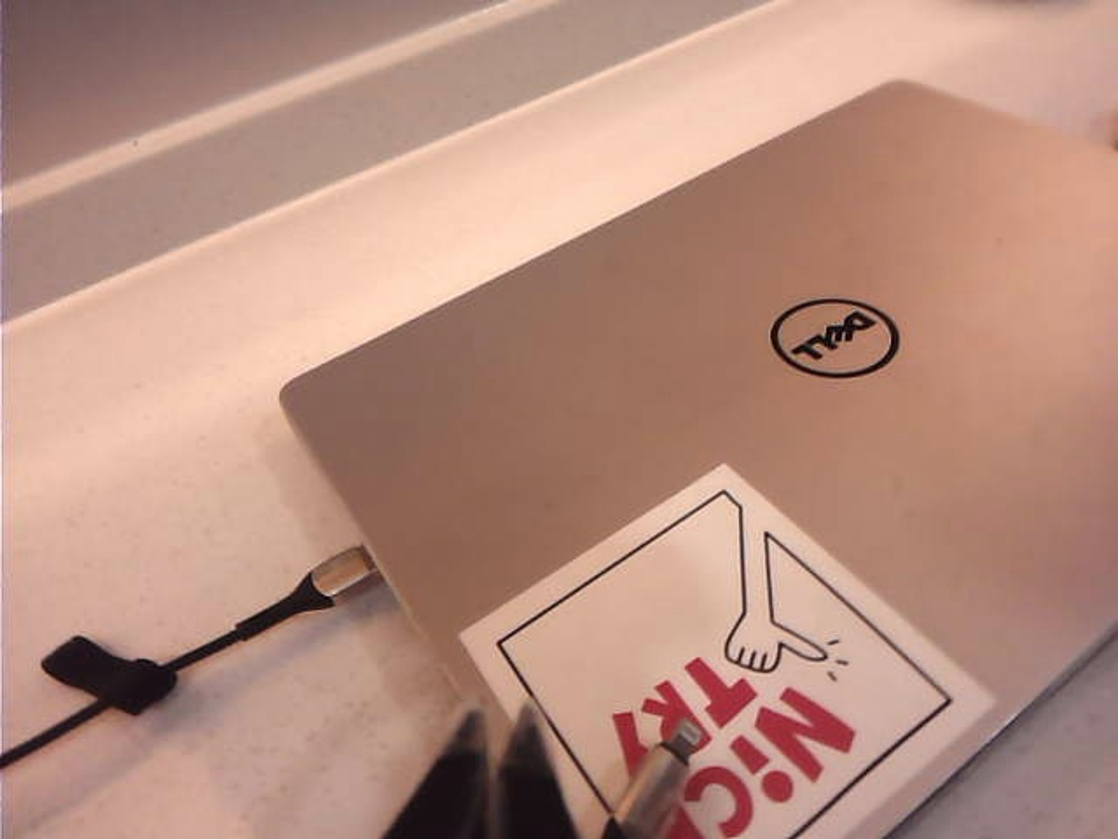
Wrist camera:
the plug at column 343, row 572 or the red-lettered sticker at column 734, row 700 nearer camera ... red-lettered sticker
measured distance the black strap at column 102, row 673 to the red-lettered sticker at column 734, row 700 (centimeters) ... 18
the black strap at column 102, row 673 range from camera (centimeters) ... 23
